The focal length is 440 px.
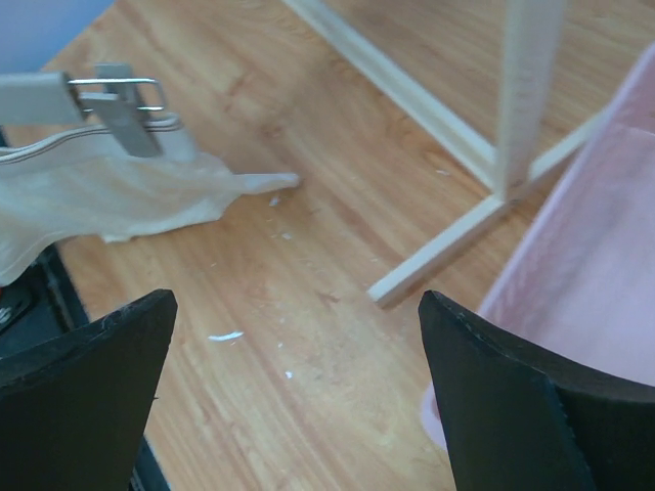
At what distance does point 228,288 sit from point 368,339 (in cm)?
14.2

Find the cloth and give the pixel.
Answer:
(38, 199)

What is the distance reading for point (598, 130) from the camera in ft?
0.90

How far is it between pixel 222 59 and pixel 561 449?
0.55m

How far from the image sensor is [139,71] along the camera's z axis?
1.871ft

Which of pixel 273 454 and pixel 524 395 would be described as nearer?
pixel 524 395

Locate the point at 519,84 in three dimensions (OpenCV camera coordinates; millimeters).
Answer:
(96, -80, 220)

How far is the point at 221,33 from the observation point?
54.8cm

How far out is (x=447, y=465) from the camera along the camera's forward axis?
1.010ft

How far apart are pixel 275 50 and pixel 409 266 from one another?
12.51 inches

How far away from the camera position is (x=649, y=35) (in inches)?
14.80

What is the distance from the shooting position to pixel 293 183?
428 mm

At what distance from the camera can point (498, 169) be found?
30.3 centimetres

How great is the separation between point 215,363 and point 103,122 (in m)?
0.23

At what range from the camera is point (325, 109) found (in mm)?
453

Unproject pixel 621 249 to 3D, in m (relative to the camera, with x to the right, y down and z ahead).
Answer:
(0.213, 0.003, 0.322)

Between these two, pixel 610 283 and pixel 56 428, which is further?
pixel 610 283

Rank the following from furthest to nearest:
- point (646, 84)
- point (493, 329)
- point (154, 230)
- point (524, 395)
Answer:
1. point (154, 230)
2. point (646, 84)
3. point (493, 329)
4. point (524, 395)
